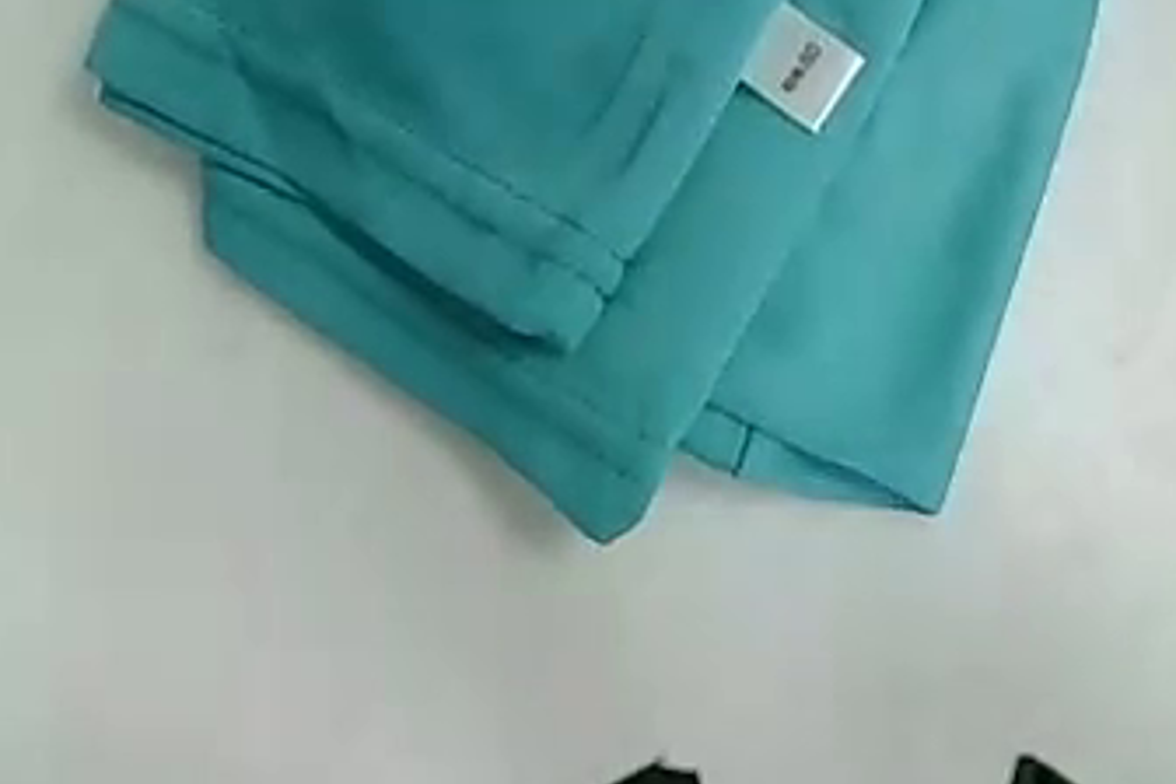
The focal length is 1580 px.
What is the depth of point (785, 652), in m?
0.27
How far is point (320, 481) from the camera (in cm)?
28.1
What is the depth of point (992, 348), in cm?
25.5
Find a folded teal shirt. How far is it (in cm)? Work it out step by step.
Location: (638, 71)
Edge pixels: (187, 148), (1058, 148)
Apparent size = 1058 - 187 = 871 px
True size ~ 14.5 cm
Depth = focal length * true size / apparent size = 1580 * 14.5 / 871 = 26.3 cm
